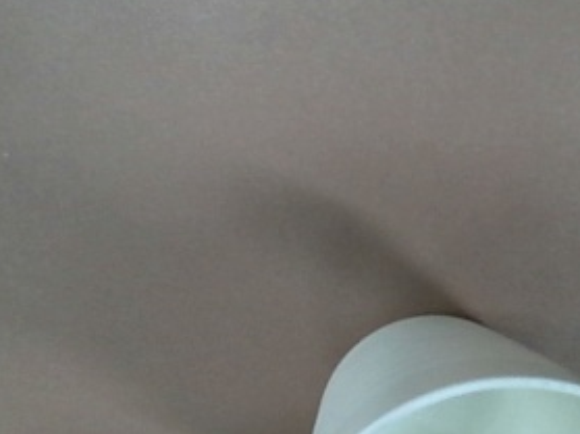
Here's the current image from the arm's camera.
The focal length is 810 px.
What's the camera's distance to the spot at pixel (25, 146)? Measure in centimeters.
21.4 cm.

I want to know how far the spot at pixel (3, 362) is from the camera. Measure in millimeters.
226 mm.

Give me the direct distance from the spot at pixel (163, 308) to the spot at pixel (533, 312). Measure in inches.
3.9 in.

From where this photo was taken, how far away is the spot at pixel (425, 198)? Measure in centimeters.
20.5 cm.

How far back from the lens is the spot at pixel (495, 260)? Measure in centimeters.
20.5 cm.

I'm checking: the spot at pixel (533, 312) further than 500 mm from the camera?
No.

